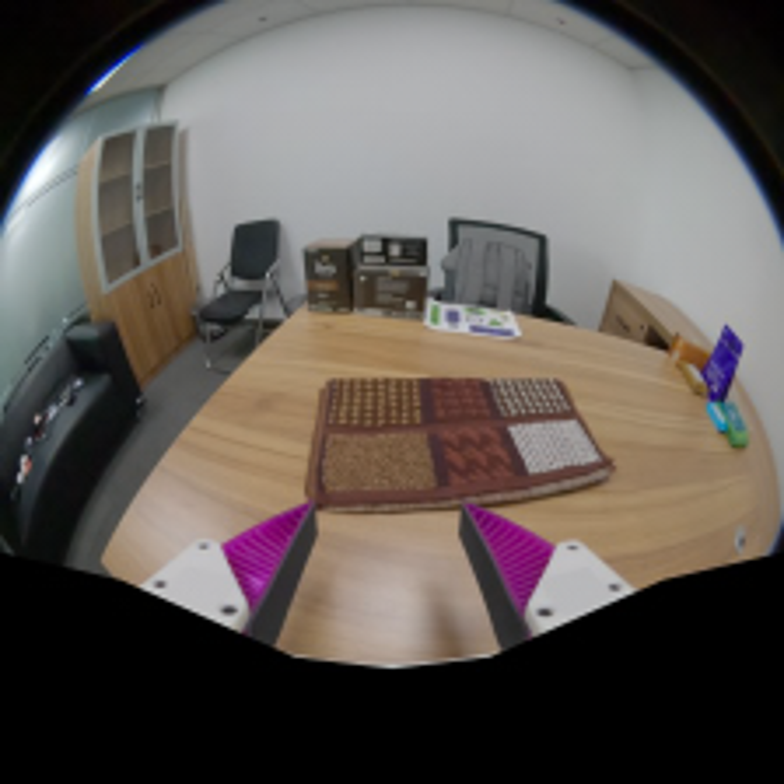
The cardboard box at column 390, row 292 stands 4 inches high.
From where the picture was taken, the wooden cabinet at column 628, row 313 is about 40 inches away.
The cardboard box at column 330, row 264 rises 6 inches from the work surface.
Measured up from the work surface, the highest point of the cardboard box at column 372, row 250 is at 6 inches.
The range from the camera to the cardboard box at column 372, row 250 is 21 inches.
